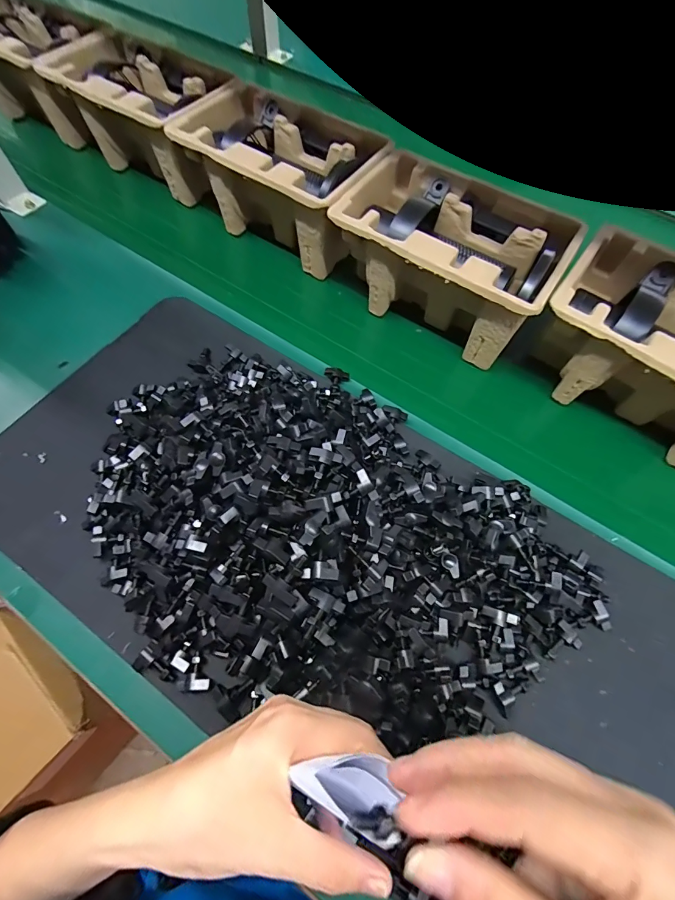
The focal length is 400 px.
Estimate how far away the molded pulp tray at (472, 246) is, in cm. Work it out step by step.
Edges: (338, 199), (545, 306)
Real size ≈ 25.3 cm
Size in pixels = √((545 − 338)² + (306 − 199)²) = 233 px
Depth = focal length × real size ÷ size in pixels = 400 × 25.3 ÷ 233 = 43.4 cm
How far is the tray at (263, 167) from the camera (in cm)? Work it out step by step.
Edges: (165, 129), (337, 199)
Real size ≈ 22.8 cm
Size in pixels = √((337 − 165)² + (199 − 129)²) = 186 px
Depth = focal length × real size ÷ size in pixels = 400 × 22.8 ÷ 186 = 49.0 cm
